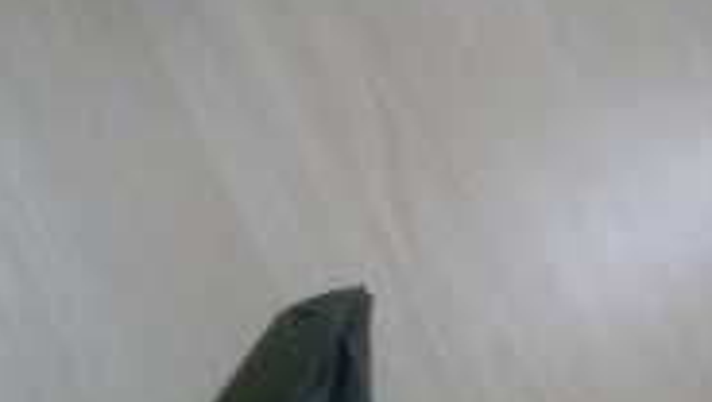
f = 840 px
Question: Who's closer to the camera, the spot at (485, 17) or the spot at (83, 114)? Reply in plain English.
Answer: Should be the spot at (83, 114).

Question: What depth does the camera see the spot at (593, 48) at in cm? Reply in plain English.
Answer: Close to 38.5 centimetres.

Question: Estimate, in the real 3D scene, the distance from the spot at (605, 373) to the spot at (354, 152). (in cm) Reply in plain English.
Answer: ~11.7 centimetres

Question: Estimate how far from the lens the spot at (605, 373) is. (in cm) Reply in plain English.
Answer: Its depth is about 28.6 centimetres.

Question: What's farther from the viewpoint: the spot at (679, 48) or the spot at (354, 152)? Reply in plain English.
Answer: The spot at (679, 48) sits farther back.

